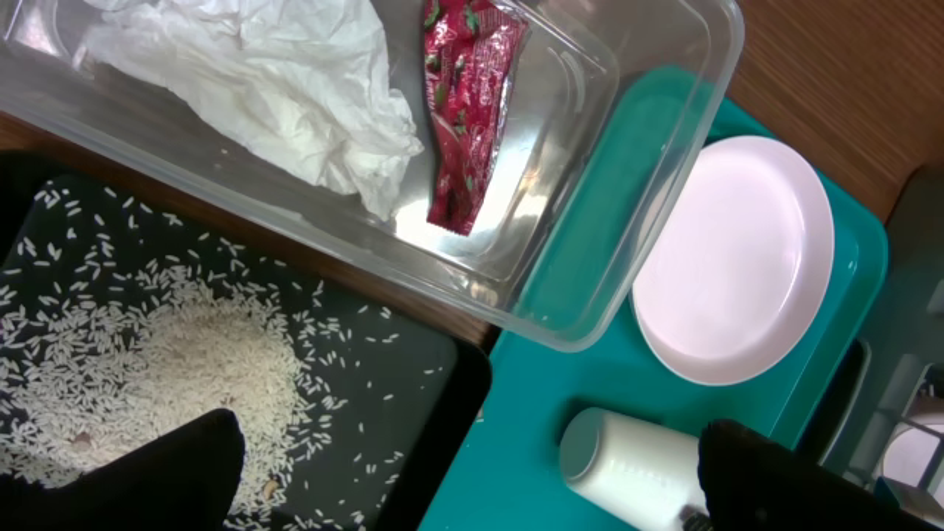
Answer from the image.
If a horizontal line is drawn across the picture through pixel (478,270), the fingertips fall below it.
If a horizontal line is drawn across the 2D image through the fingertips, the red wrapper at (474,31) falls above it.
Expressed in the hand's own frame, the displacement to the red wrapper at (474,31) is 0.0 centimetres right, 7.3 centimetres up and 21.5 centimetres forward.
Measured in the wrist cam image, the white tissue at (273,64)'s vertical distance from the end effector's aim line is 5.9 centimetres up.
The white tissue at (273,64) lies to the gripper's left.
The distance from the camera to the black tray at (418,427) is 32.3 centimetres.
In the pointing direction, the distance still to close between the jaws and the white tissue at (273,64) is 18.0 centimetres.
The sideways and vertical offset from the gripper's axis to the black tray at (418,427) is 3.7 centimetres left and 16.7 centimetres down.
